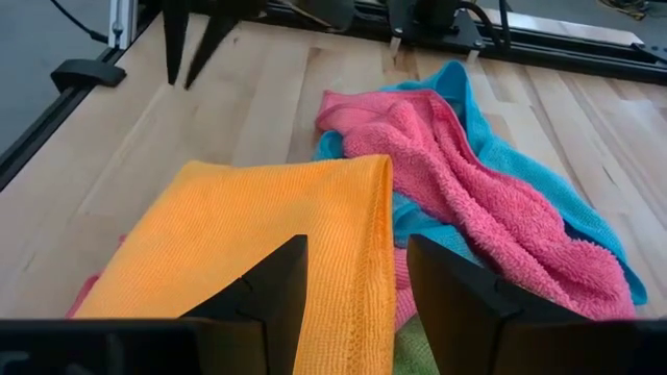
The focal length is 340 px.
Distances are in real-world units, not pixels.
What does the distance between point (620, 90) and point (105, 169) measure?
0.62 m

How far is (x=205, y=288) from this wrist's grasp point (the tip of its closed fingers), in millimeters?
114

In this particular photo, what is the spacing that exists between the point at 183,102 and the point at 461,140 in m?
0.26

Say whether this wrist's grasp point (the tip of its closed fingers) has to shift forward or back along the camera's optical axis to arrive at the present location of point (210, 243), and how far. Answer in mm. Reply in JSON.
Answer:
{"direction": "forward", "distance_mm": 93}

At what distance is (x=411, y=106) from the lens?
0.972 feet

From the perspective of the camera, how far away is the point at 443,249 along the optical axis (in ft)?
0.30

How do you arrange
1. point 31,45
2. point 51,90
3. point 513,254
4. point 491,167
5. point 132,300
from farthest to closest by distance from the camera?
1. point 31,45
2. point 51,90
3. point 491,167
4. point 513,254
5. point 132,300

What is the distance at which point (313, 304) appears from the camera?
0.542 ft

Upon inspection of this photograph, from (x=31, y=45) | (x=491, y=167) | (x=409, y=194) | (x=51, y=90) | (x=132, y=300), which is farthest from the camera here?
(x=31, y=45)

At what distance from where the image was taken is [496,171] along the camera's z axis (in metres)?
0.26

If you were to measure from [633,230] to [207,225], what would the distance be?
359 mm

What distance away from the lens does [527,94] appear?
424mm

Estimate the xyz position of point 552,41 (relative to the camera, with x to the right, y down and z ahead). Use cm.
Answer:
(33.0, -22.1, 49.6)

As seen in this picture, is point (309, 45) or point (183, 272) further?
point (309, 45)

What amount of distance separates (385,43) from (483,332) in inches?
17.98

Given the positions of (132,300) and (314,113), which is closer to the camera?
(132,300)

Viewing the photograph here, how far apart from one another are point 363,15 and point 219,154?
29.2 centimetres

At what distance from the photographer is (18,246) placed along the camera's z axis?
0.715 ft

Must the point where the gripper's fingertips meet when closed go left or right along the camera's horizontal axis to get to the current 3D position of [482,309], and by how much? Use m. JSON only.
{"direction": "right", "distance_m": 0.019}

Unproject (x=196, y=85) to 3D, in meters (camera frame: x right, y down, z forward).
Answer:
(-0.139, -0.107, 0.348)

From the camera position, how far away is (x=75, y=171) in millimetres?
261

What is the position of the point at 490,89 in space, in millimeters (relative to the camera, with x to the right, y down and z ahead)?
(200, -126, 419)

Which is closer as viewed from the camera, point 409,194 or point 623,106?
point 409,194

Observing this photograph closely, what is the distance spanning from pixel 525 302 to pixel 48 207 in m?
0.29

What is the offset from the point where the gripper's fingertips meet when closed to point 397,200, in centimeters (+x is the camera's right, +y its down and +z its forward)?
(3.6, -1.1, 12.4)

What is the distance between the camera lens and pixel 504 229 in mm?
224

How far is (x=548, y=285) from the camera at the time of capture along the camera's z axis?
0.18 m
